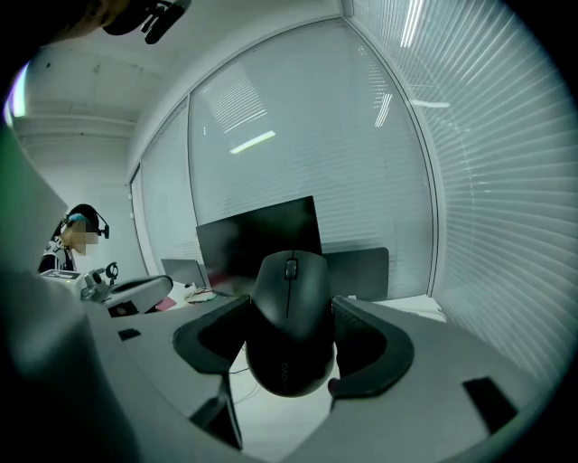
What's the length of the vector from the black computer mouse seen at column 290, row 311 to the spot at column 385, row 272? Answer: 51.5 centimetres
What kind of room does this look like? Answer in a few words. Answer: An office with glass partitions
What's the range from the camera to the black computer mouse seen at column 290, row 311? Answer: 9.3 centimetres
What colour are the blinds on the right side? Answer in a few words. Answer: White or pale grey
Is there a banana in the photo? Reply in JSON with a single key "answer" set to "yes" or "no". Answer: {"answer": "no"}
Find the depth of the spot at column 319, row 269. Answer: 11.1 centimetres
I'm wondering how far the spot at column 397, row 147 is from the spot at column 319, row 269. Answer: 58.0 centimetres
